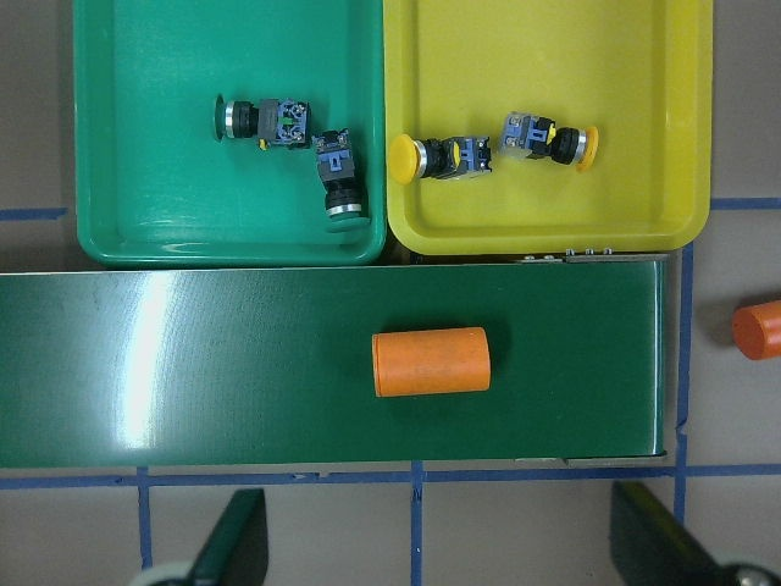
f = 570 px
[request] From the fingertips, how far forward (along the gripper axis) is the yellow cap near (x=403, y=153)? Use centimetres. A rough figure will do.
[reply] Roughly 29 cm.
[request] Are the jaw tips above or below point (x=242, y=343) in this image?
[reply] The jaw tips appear below point (x=242, y=343) in the image.
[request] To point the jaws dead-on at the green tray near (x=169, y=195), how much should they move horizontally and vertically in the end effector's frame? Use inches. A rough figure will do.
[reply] Move 8 in to the left and 4 in up.
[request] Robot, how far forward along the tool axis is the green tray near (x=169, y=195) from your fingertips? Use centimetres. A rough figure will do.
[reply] 34 cm along the approach axis.
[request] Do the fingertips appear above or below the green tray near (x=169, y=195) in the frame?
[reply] In the frame, the fingertips are below the green tray near (x=169, y=195).
